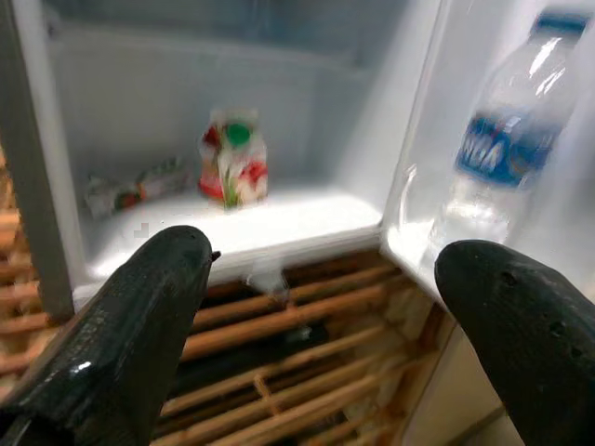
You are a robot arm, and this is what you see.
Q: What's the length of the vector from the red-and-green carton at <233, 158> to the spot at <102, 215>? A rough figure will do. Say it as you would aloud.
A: One hundred fifty-eight millimetres.
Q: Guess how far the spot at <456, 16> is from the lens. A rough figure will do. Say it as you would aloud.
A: Three hundred twenty-five millimetres.
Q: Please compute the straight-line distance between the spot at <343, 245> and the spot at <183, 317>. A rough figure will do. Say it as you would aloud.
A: Three hundred eighty-five millimetres.
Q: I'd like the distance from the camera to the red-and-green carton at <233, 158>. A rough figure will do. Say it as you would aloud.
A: Four hundred forty-five millimetres.
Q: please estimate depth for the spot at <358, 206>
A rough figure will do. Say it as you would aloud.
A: Five hundred four millimetres.
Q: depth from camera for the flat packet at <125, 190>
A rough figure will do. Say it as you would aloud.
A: Four hundred twenty-nine millimetres.
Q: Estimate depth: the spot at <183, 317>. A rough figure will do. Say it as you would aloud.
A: Eighty-one millimetres.
